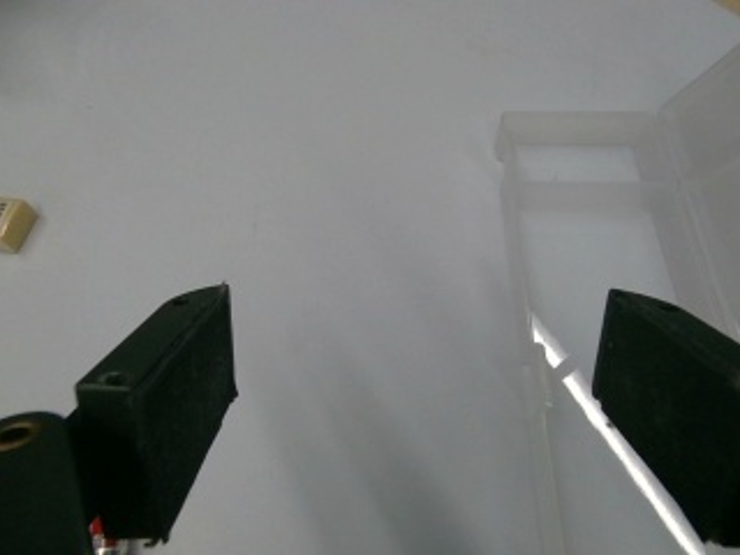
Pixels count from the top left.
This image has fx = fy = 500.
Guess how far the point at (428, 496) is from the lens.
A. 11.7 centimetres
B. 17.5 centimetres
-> B
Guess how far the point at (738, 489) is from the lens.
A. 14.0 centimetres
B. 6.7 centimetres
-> B
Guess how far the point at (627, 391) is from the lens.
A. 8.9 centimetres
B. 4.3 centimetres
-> A
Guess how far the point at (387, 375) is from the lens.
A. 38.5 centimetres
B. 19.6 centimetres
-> B
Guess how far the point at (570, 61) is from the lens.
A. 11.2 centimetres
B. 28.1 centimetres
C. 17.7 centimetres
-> B
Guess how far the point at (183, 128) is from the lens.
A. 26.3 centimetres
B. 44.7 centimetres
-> A
